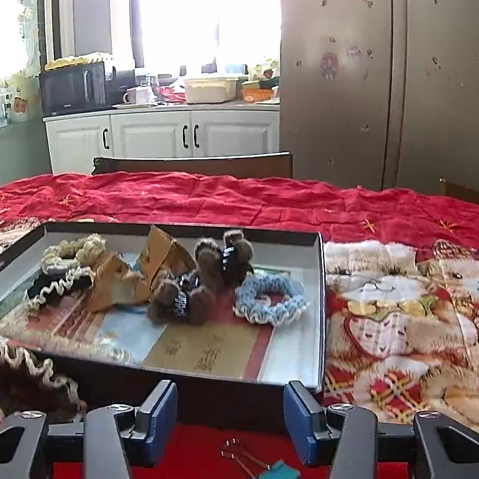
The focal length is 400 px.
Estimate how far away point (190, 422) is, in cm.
23.6
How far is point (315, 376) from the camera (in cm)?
24.7
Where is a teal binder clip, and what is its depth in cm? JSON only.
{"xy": [277, 478], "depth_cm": 19.4}
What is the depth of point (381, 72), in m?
1.160
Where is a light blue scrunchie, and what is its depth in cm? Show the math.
Pixel: (292, 306)
Opposite edges: (235, 295), (307, 303)
Size in pixels = sqrt((307 - 235)**2 + (303 - 295)**2) = 72 px
True size ~ 5.9 cm
Depth = focal length * true size / size in pixels = 400 * 5.9 / 72 = 32.8 cm
